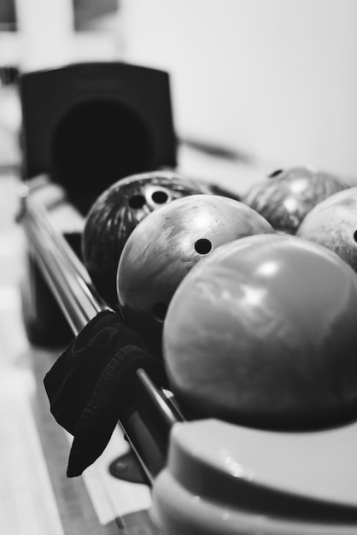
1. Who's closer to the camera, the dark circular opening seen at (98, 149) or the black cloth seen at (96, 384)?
The black cloth
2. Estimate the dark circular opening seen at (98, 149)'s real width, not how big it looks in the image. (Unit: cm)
27.1 cm
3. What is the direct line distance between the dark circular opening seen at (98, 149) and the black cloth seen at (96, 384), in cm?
150.3 cm
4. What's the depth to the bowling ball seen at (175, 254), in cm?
129.2 cm
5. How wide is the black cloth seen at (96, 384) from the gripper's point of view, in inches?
5.9 in
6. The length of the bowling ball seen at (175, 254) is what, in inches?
8.2 in
